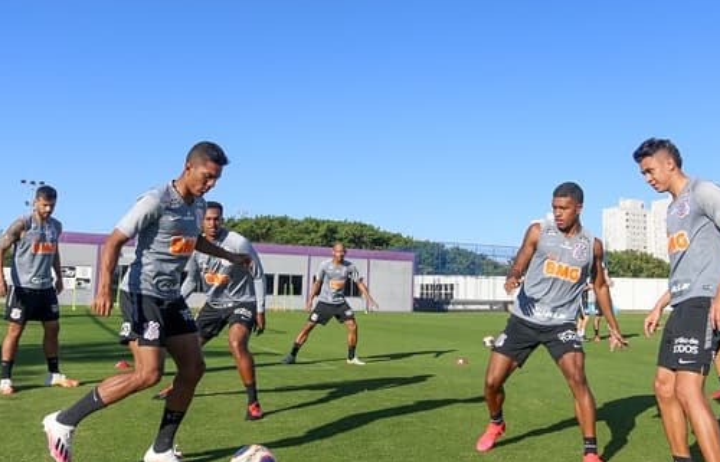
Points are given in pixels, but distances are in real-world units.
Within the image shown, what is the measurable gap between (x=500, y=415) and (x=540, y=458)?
0.62 meters

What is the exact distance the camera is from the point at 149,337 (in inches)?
192

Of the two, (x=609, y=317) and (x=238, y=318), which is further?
(x=238, y=318)

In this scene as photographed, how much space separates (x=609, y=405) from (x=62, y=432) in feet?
20.9

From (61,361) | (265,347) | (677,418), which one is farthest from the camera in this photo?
(265,347)

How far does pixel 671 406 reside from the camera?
4598 mm

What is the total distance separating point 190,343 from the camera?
16.9ft

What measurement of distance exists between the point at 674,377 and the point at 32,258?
759 centimetres

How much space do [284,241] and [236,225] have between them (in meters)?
5.92

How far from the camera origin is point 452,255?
5904 cm

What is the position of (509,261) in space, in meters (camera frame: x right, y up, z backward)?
(13.28, -2.70, -58.36)

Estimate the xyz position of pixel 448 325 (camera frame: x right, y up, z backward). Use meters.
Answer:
(3.81, -4.09, -28.17)

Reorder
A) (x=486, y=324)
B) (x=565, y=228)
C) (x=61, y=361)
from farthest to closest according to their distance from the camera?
(x=486, y=324) > (x=61, y=361) > (x=565, y=228)

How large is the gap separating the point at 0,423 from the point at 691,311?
602 cm

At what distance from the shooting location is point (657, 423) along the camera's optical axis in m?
6.89

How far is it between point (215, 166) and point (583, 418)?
350 centimetres

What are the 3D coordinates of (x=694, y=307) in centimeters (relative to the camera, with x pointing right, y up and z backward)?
(228, -52, -439)

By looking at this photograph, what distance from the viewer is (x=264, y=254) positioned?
47176mm

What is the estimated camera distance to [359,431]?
6284 mm

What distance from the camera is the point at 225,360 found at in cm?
1204

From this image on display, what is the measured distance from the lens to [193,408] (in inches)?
287

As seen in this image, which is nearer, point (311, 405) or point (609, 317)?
point (609, 317)

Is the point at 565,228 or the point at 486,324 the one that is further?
the point at 486,324
